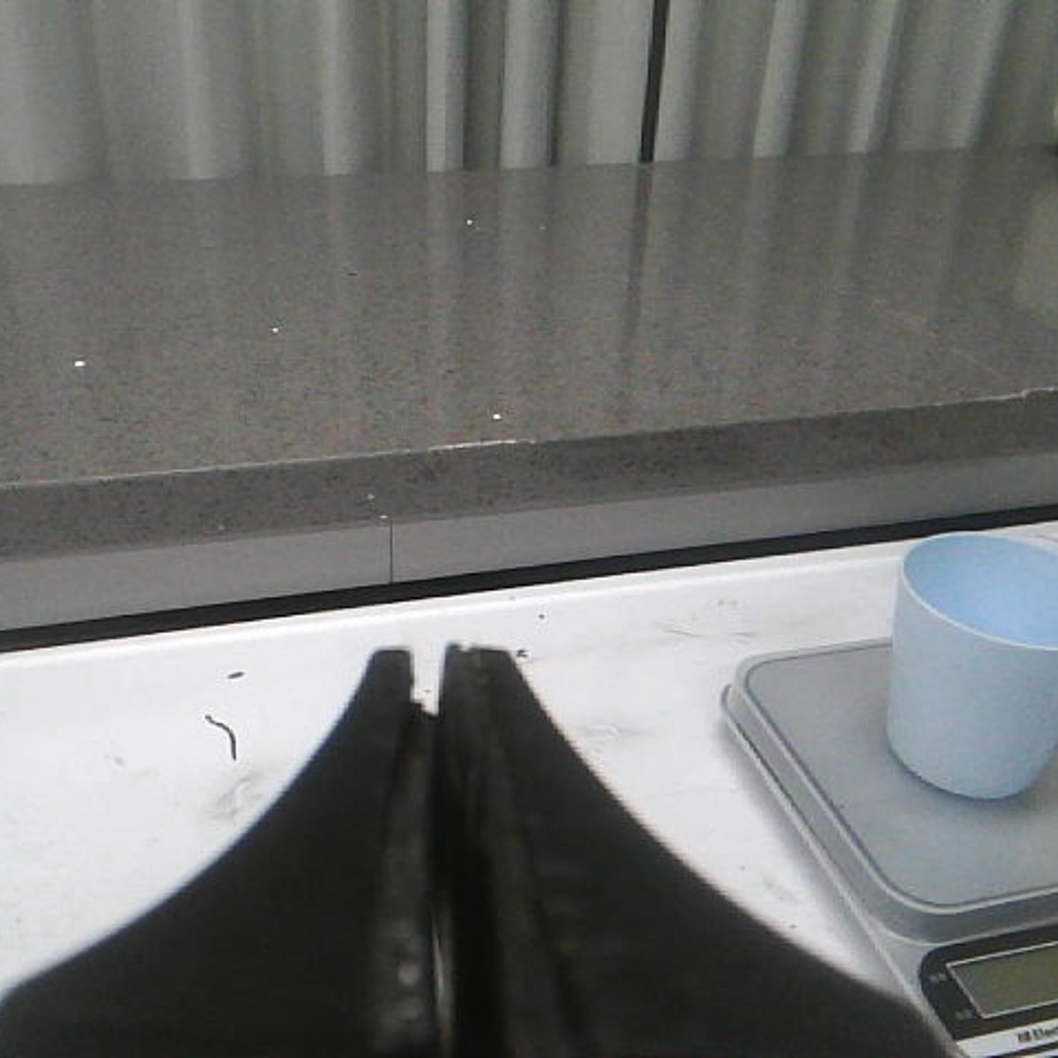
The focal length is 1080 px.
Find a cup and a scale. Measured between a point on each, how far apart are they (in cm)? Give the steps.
Cup: at (1006, 673), depth ≈ 38.0 cm
Scale: at (1006, 909), depth ≈ 38.2 cm
Difference in the image plane ≈ 8.3 cm
Depth difference = 38.2 - 38.0 = 0.2 cm
Total distance = sqrt(difference in the image plane^2 + depth difference^2) = sqrt(8.3^2 + 0.2^2) = 8.3 cm
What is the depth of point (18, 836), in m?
0.453
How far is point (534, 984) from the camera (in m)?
0.067
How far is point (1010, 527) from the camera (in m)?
0.684
